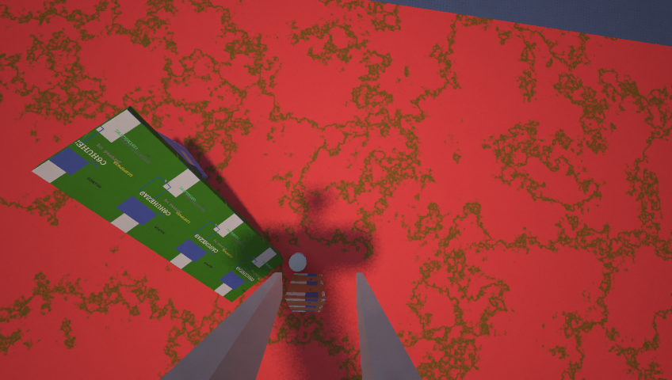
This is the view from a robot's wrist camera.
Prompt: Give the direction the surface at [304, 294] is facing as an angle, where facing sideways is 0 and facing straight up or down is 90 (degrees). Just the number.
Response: 1

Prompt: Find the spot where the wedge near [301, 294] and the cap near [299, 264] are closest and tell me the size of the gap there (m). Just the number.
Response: 0.005

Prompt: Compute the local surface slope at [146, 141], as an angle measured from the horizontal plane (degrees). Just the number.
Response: 40

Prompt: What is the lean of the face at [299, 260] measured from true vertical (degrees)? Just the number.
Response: 90

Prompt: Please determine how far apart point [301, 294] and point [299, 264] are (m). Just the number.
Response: 0.103

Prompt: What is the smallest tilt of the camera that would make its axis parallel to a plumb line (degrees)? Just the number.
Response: 8

